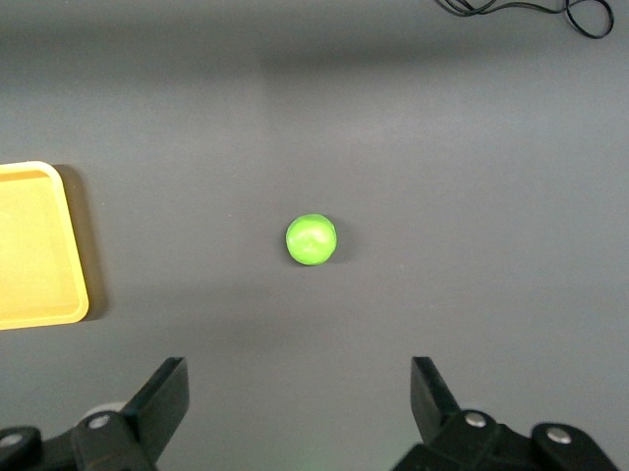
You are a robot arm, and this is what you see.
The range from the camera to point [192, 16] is 0.566 m.
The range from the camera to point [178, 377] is 0.141 m.
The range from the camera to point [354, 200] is 0.611 m.
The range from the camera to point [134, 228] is 0.626 m.
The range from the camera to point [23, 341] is 0.668 m.
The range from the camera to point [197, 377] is 0.673 m.
